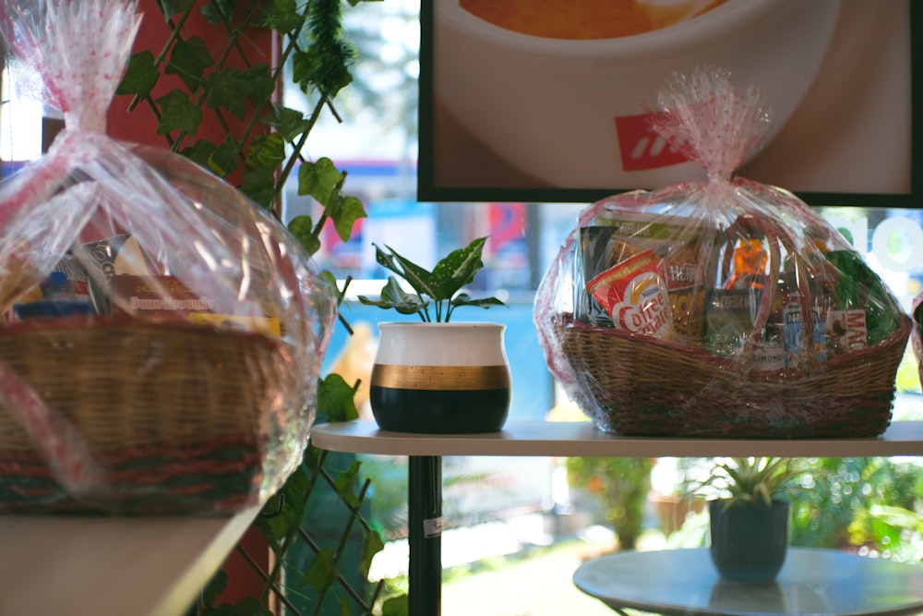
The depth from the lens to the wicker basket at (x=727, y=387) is 159 cm.
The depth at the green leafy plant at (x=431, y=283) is 178 cm.
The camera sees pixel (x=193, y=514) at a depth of 115 cm.
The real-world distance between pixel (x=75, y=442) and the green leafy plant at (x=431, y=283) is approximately 73 cm.
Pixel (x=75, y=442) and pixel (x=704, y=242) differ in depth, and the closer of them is pixel (x=75, y=442).
